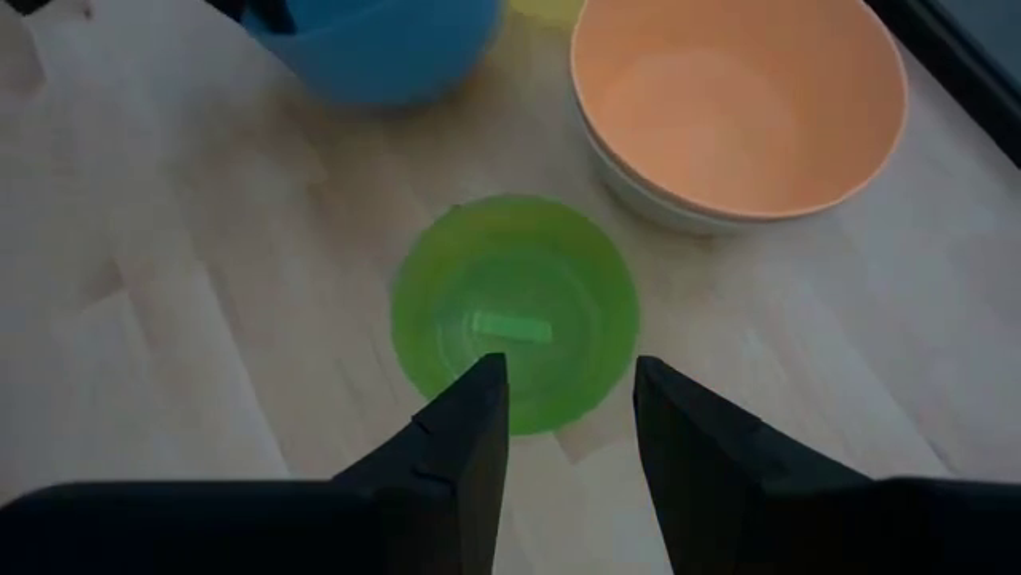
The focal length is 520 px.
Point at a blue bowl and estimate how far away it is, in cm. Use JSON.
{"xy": [380, 53], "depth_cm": 25.3}
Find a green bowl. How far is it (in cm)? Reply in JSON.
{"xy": [516, 286], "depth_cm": 29.3}
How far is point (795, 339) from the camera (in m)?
0.292
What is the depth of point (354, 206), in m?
0.310
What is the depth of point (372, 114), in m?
0.330
